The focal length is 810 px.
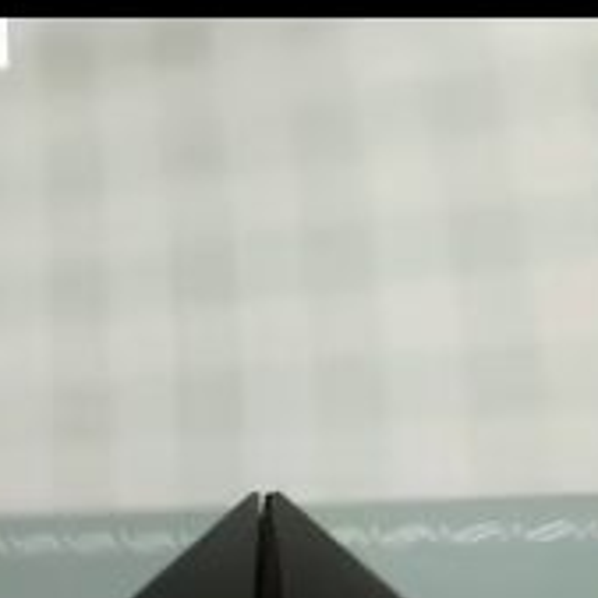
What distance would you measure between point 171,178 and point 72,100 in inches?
3.63

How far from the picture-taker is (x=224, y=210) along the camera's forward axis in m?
0.485

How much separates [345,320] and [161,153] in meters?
0.156

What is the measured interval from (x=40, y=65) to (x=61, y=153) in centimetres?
6.7

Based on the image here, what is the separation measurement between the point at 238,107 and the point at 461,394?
8.52 inches

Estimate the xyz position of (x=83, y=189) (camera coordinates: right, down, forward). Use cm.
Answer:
(-13.5, -6.9, 50.9)

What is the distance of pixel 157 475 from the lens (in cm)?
46.2

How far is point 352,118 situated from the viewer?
48.4cm

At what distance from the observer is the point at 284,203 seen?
0.476m

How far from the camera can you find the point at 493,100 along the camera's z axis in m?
0.461

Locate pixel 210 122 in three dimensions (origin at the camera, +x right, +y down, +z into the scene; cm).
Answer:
(-5.4, -10.7, 50.0)

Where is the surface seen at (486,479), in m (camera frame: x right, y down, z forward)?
(0.097, 0.094, 0.422)

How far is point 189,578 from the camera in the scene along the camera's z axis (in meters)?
0.138

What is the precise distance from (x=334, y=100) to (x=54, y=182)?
18.3 centimetres

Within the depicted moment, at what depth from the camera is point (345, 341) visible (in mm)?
454

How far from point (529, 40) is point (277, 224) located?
169 millimetres

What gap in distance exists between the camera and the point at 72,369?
19.26 inches

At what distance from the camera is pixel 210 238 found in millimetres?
484
